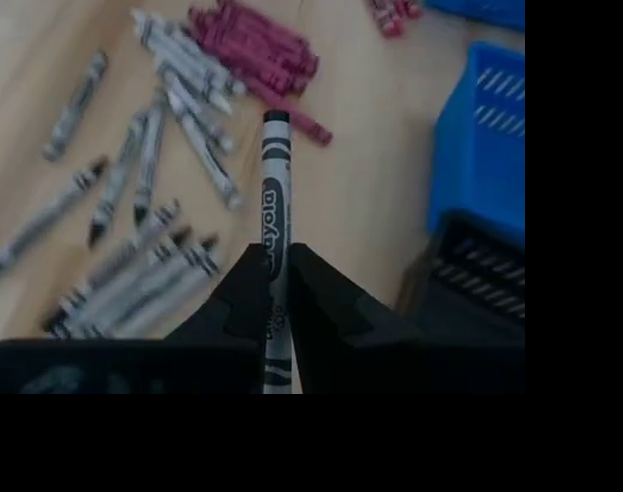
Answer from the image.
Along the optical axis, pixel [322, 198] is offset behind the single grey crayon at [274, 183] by 12.8 cm.
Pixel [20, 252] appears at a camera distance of 19.4 cm.
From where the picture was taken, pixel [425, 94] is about 28.3 cm away.
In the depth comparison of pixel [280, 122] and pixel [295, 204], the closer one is pixel [280, 122].
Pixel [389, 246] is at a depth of 23.1 cm.
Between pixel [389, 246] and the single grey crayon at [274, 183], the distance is 14.5 cm.
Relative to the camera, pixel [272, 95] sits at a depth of 25.4 cm.
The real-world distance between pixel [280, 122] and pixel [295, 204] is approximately 12.4 cm.
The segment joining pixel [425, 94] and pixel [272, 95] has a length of 11.5 cm.
